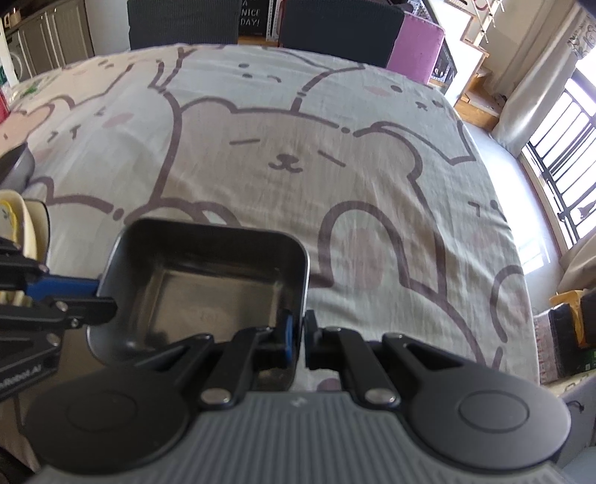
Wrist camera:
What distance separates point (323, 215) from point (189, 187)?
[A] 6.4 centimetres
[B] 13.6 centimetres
[B]
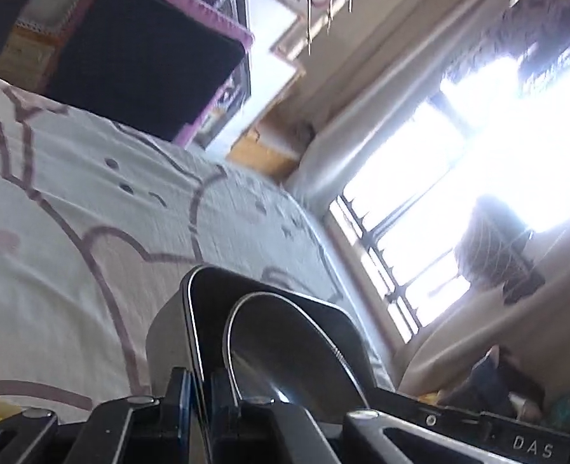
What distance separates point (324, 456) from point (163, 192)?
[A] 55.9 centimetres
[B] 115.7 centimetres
[A]
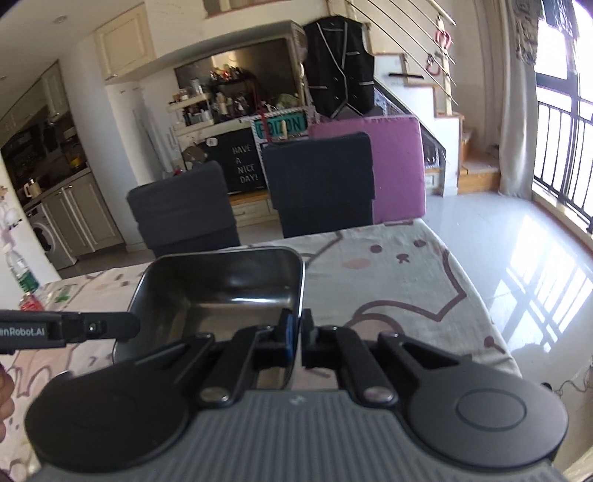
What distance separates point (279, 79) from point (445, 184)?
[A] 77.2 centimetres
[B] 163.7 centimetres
[B]
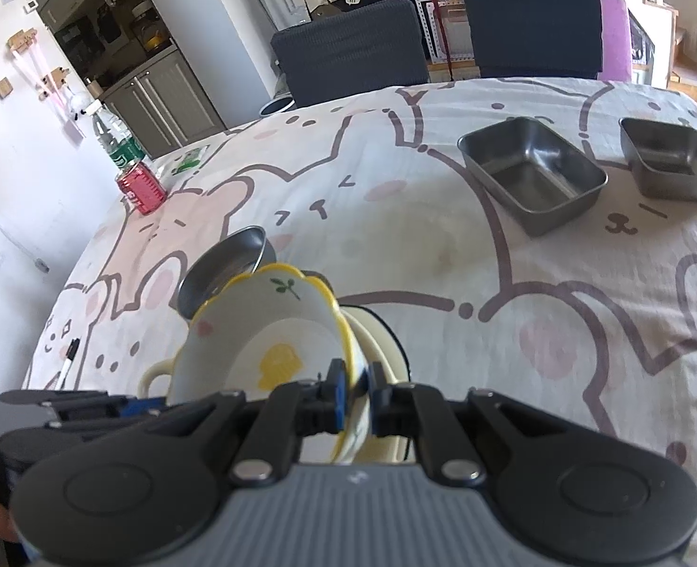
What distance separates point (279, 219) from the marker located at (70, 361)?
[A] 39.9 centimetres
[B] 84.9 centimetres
[A]
